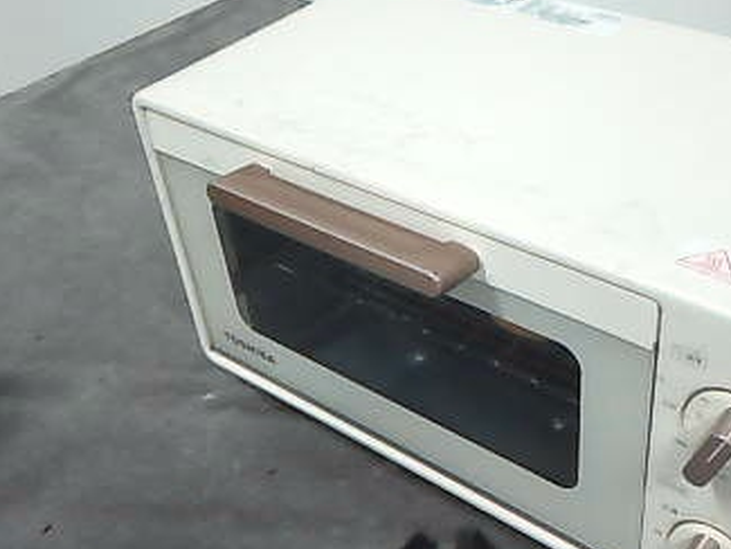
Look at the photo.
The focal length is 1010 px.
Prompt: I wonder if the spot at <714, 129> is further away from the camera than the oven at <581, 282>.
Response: Yes

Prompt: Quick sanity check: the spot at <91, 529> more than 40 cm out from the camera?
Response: Yes

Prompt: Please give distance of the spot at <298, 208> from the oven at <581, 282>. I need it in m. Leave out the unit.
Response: 0.136

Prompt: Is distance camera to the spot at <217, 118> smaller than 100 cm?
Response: Yes

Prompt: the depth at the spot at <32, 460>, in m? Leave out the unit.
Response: 0.609

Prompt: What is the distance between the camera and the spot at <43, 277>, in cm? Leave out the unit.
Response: 75.9

